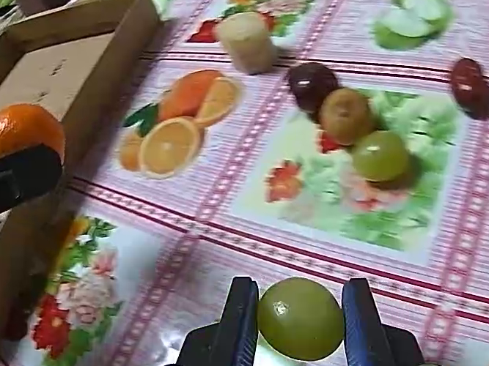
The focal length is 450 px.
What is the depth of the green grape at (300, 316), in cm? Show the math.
Actual size ≈ 2.2 cm
Edges: (300, 277), (300, 360)
Size in the image = 360 - 277 = 83 px
Distance = focal length × actual size / size in the image = 450 × 2.2 / 83 = 11.9 cm
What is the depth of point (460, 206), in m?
0.183
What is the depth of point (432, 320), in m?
0.157
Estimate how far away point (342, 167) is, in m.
0.215
